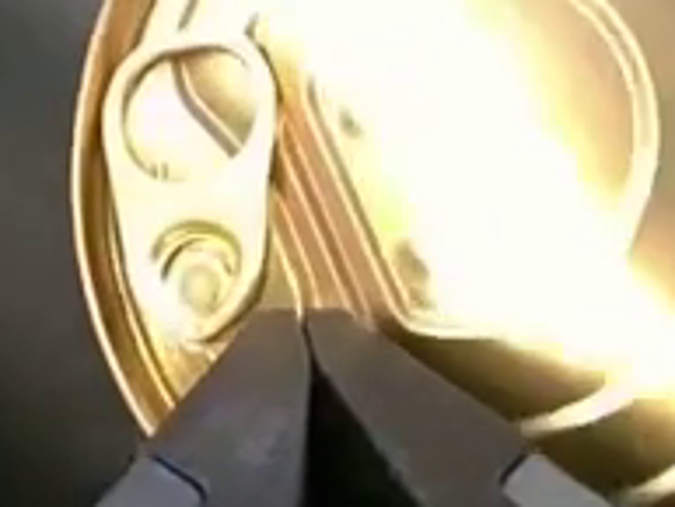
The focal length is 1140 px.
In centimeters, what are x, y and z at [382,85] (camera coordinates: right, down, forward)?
(0.4, -1.7, 11.4)

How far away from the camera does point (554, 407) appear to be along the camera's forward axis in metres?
0.10

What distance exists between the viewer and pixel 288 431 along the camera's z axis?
0.08 m

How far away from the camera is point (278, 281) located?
112 mm

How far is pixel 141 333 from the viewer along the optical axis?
0.12 m

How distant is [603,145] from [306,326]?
0.03m

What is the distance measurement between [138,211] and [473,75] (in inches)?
1.41

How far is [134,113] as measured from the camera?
0.380 feet

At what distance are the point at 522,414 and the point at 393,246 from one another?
19mm

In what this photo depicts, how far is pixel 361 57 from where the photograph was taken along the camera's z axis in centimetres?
11.5

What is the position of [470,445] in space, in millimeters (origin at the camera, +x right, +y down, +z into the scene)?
(9, 13, 78)

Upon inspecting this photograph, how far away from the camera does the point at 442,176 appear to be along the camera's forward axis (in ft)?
0.36

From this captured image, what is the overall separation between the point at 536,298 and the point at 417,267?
0.01m

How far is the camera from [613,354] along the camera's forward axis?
0.342 feet

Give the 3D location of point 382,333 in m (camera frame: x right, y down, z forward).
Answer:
(0.004, 0.007, 0.109)

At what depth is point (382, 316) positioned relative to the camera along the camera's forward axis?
0.11m

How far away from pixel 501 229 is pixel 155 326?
0.115 ft

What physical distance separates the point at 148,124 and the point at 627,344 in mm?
50
